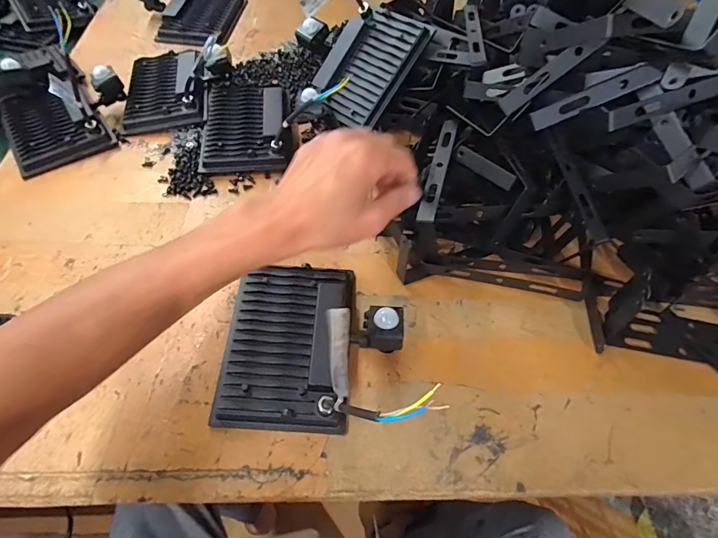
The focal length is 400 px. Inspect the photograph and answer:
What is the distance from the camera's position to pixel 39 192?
20.60 inches

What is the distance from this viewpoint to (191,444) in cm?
36.0

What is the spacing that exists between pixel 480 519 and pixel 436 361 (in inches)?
15.75

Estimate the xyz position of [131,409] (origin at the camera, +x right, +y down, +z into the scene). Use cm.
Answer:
(-22.0, 13.6, 37.4)

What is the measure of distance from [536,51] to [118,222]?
54.2cm

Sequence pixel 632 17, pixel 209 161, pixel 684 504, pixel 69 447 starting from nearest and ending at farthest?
1. pixel 69 447
2. pixel 632 17
3. pixel 209 161
4. pixel 684 504

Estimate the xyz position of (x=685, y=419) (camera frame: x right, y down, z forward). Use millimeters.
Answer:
(315, 146, 393)

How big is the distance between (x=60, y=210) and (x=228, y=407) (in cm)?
36.5

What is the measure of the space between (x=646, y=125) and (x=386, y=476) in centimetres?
42.8

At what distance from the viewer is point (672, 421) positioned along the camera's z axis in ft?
1.280

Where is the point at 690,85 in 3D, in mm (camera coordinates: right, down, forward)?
(313, -174, 389)

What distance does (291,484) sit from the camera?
348 millimetres

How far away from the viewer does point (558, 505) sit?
41.76 inches

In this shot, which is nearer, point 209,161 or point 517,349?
point 517,349

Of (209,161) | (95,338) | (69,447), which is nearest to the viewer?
(95,338)

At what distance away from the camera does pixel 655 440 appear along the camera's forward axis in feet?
1.235

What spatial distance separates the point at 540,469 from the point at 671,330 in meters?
0.234

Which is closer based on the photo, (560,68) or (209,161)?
(560,68)

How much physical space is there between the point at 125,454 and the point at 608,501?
1190mm

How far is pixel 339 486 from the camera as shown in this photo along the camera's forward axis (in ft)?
1.143

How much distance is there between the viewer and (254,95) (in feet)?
1.993

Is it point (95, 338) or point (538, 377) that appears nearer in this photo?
point (95, 338)

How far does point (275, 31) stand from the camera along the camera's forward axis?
765mm
